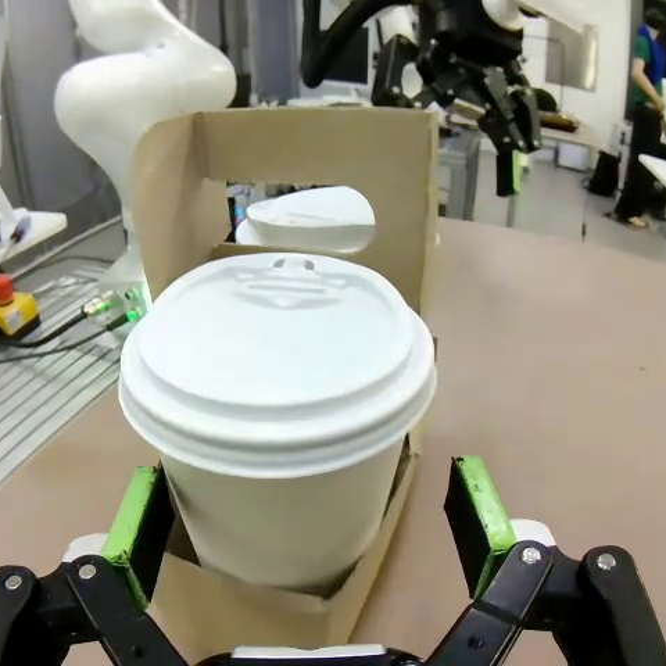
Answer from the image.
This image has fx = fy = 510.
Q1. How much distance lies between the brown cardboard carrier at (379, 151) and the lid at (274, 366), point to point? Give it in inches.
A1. about 3.3 in

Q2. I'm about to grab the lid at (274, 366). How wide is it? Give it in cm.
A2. about 7.7 cm

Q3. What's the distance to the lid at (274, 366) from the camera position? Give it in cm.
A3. about 11.0 cm

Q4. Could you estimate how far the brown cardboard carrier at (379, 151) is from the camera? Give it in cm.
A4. about 15.1 cm

